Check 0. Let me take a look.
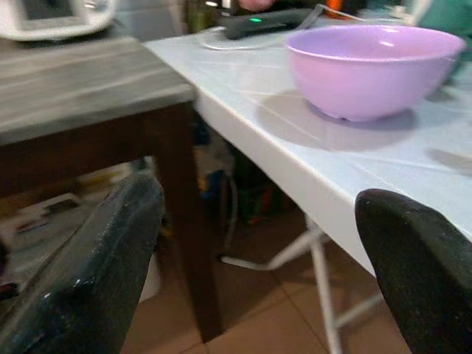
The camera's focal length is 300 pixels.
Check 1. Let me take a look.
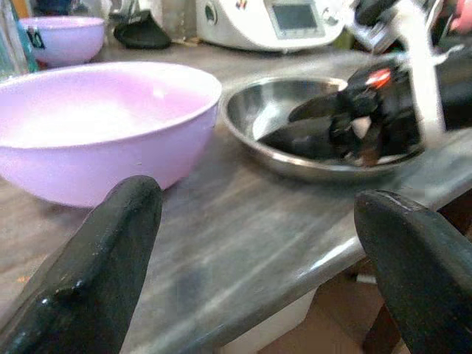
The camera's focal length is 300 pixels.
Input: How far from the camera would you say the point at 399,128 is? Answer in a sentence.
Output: The depth is 177 millimeters.
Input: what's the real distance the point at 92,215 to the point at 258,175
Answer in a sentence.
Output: The distance is about 150 millimeters.
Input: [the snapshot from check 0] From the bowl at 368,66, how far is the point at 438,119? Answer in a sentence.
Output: The distance is about 108 millimeters.
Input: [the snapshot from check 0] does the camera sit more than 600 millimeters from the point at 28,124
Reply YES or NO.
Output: NO
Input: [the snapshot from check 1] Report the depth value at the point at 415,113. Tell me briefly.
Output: Roughly 167 millimeters from the viewpoint.
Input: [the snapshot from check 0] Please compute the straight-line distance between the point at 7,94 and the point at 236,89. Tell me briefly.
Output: 306 millimeters or so.
